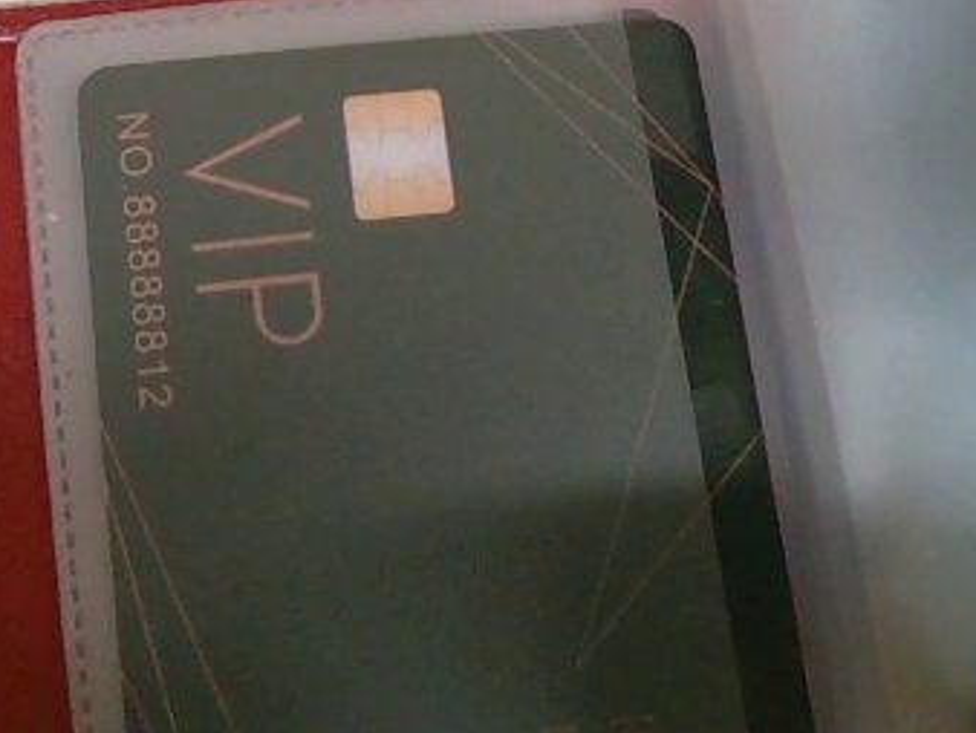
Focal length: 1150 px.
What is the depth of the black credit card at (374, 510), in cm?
9.6
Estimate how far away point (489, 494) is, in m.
0.10
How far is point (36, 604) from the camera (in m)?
0.09
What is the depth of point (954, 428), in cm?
9.8
